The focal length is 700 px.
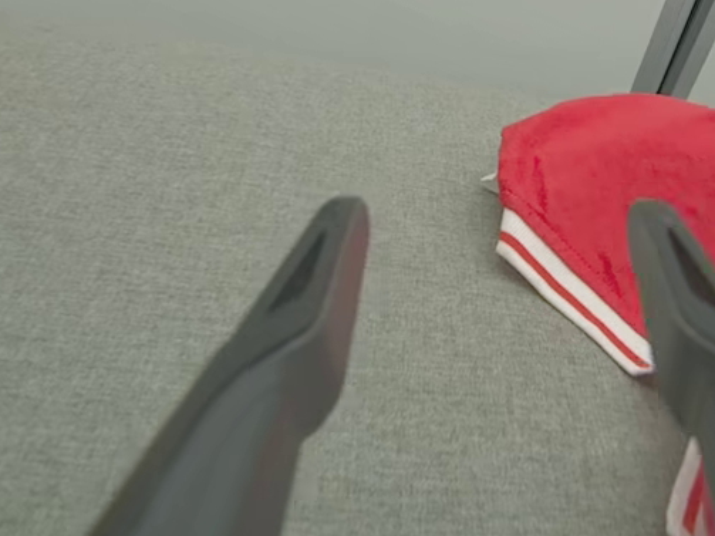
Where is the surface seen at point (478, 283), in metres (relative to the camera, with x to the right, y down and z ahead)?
(0.042, 0.006, 0.247)

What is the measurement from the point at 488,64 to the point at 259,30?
22.0 cm

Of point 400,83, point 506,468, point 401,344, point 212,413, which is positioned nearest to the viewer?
point 212,413

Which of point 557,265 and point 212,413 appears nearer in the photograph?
point 212,413

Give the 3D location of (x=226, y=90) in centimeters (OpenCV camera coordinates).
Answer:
(-6.1, -8.5, 34.5)

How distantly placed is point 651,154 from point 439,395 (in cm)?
12.1

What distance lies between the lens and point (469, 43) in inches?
25.79

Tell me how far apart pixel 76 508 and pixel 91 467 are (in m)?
0.01

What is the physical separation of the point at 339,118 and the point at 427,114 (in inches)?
1.77

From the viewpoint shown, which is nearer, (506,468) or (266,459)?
(266,459)

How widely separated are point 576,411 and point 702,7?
22.51 inches

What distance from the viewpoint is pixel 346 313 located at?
0.09m

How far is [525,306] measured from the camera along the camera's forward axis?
0.24 meters

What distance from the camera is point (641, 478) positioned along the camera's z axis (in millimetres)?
195

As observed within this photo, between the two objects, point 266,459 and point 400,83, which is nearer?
point 266,459

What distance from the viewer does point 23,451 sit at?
0.19m

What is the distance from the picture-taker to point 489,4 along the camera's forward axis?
627 millimetres

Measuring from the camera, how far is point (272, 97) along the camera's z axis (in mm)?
345

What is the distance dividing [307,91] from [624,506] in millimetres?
246

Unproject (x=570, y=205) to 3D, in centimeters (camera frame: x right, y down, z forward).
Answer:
(7.7, -2.2, 24.8)

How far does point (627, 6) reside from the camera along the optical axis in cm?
60.7

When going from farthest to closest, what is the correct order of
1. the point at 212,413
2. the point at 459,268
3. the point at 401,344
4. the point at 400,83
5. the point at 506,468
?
the point at 400,83 → the point at 459,268 → the point at 401,344 → the point at 506,468 → the point at 212,413

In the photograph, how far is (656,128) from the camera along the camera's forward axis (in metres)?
0.25
